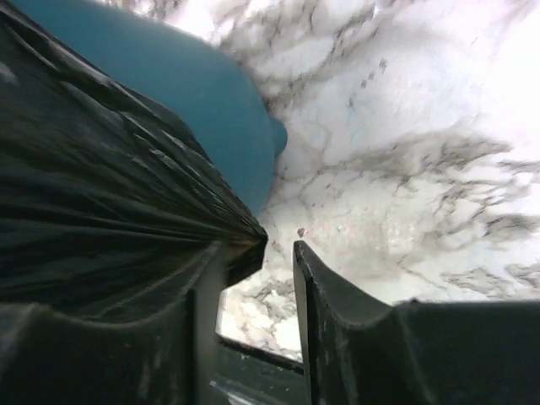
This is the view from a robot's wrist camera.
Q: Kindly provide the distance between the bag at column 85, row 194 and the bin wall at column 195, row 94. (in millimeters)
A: 98 mm.
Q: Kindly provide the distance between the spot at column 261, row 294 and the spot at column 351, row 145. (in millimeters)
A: 184 mm.
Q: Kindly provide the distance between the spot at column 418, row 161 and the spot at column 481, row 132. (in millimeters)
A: 42 mm.
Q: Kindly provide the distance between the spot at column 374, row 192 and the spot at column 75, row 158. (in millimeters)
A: 206 mm.
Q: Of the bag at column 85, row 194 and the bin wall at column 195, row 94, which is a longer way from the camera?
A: The bin wall.
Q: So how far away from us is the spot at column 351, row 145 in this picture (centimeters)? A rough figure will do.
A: 26 cm.
